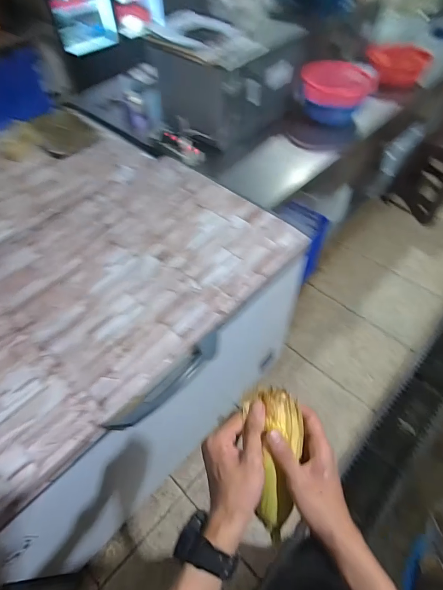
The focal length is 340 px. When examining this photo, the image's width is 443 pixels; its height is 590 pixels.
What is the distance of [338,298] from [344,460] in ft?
2.88

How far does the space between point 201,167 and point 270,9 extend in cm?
59.3

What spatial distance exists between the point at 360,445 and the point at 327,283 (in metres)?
0.90

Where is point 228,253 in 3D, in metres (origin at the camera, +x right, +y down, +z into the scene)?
(0.019, -0.116, 0.933)

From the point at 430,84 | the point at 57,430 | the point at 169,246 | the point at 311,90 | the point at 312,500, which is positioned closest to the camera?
the point at 312,500

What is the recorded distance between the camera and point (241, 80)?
1.07 m

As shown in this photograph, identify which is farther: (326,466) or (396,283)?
(396,283)

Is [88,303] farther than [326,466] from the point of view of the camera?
Yes

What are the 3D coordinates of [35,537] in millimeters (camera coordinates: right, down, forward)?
(-406, 531, 736)

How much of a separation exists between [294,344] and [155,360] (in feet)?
3.67

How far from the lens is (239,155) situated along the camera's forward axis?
1.27 m

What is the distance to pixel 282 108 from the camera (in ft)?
4.25

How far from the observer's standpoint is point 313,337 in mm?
1723

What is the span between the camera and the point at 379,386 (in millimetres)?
1533

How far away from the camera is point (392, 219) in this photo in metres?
2.05

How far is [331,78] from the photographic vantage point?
128.2cm

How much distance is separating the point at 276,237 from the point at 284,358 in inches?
31.37

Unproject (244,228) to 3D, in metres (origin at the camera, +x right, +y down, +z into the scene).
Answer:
(0.066, -0.193, 0.978)

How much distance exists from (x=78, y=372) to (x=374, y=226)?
6.234 ft

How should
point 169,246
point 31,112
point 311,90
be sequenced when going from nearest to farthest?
point 169,246 → point 311,90 → point 31,112

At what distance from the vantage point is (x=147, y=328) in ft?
2.60

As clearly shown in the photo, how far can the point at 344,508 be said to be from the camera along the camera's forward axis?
1.190 feet

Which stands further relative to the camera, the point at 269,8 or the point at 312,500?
the point at 269,8
